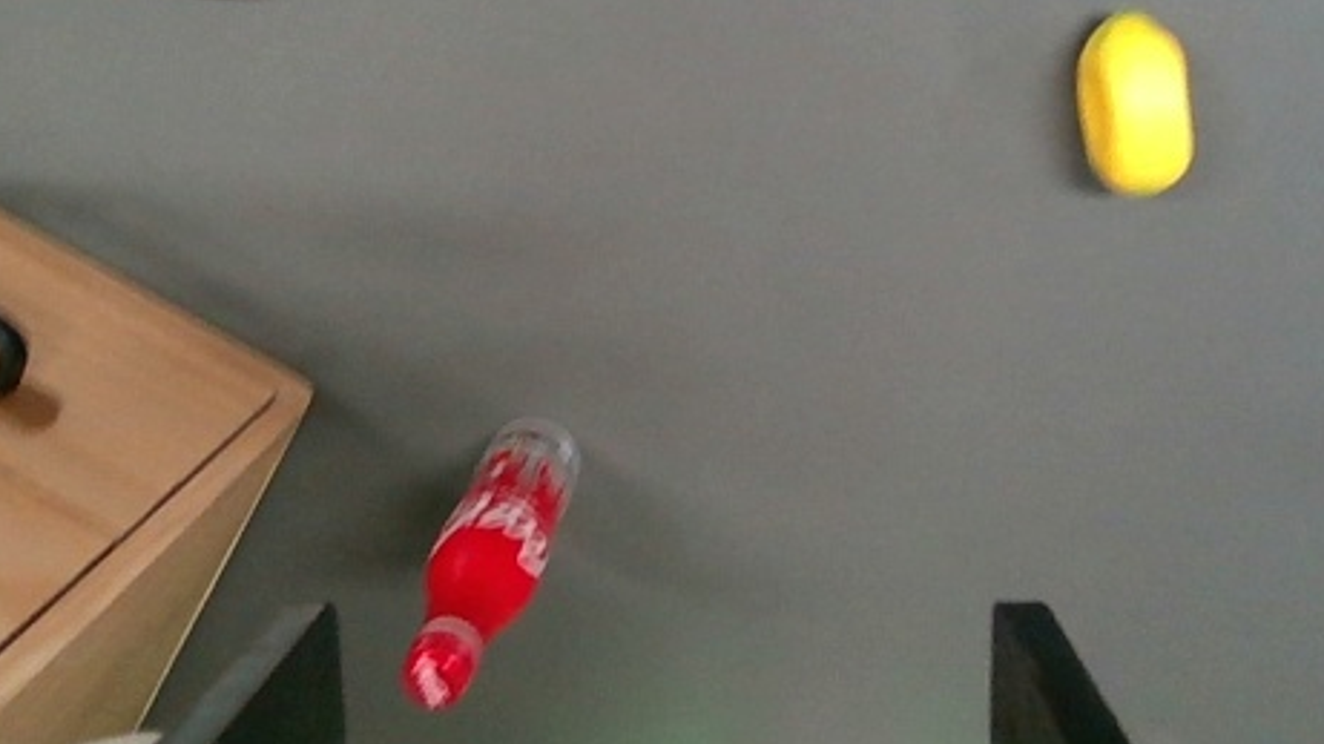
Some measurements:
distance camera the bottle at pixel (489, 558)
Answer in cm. Approximately 49.7 cm.
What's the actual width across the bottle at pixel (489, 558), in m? Approximately 0.050 m.
